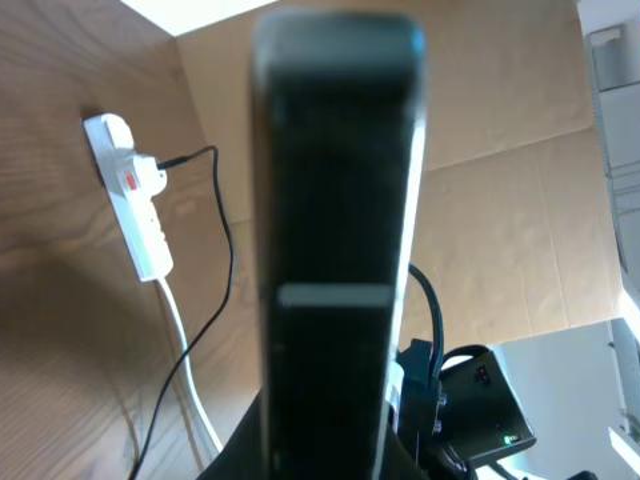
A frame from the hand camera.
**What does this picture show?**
A blurry dark object with a pale stripe fills the middle of a tilted view, with a white power strip on a wood-grain surface to the left and brown cardboard and black equipment to the right.

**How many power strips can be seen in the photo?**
There is one power strip.

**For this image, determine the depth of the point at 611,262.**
91.4 centimetres

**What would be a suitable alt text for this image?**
A dark, out-of-focus object close to the camera, in front of a wood-grain surface, cardboard and cables.

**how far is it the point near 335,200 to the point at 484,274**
96.6 centimetres

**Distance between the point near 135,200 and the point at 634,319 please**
364.8 centimetres

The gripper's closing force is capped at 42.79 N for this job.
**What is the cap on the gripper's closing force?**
42.79 N

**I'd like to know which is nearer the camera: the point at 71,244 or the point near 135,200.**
the point at 71,244

